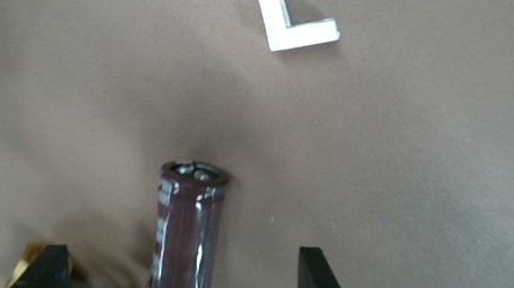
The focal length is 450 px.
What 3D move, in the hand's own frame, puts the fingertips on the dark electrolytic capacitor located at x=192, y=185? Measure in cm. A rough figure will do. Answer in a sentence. Head 0 centimetres right, 3 centimetres up and 2 centimetres forward.
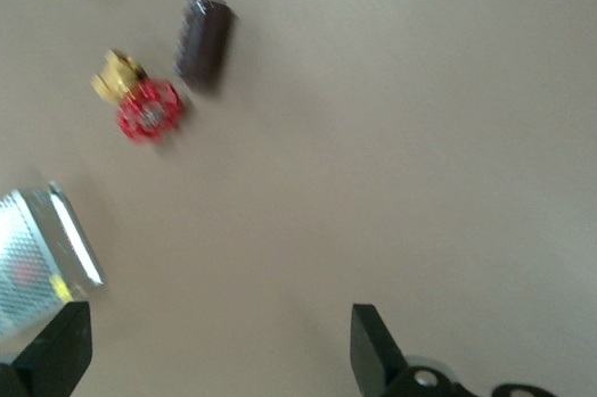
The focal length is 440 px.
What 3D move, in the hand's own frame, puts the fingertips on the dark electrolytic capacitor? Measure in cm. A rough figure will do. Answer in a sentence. Head 2 centimetres left, 15 centimetres up and 17 centimetres forward.
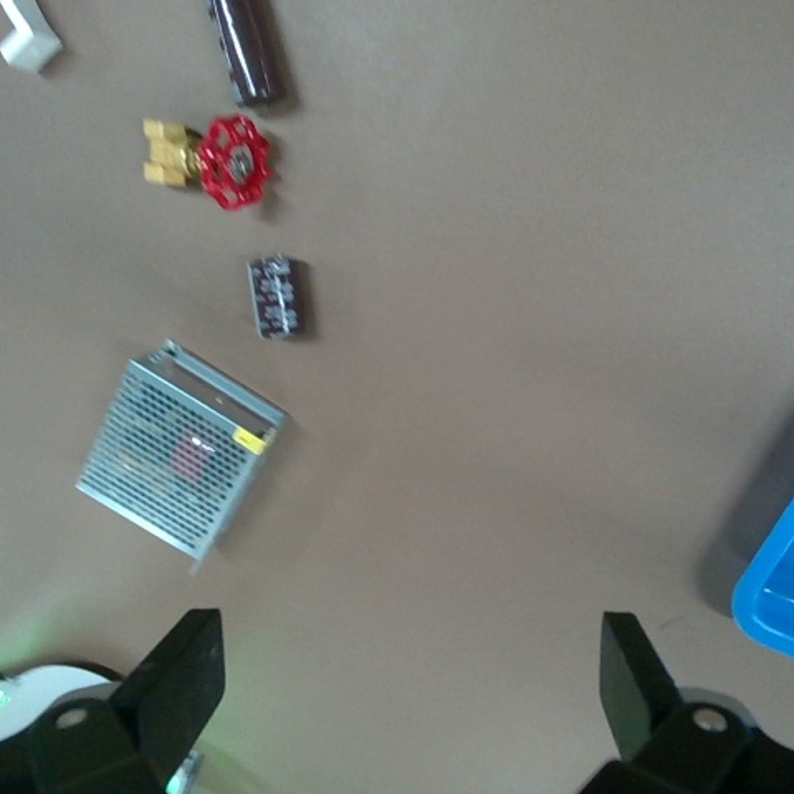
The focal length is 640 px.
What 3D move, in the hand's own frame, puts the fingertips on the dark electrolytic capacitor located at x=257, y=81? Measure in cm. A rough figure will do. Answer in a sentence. Head 10 centimetres left, 22 centimetres up and 21 centimetres forward.
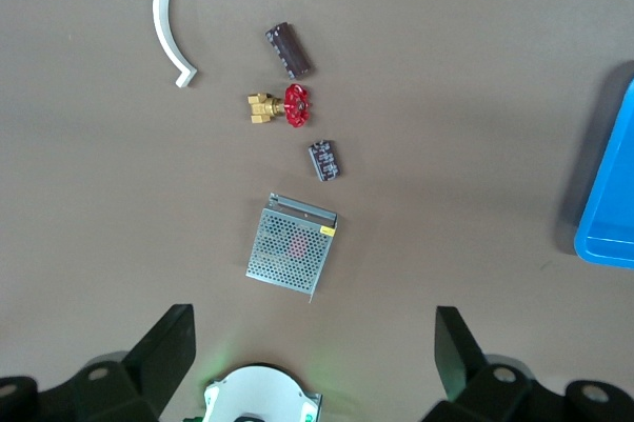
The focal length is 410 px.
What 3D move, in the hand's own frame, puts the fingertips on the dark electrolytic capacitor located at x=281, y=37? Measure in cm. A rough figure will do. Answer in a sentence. Head 6 centimetres left, 19 centimetres up and 33 centimetres forward.
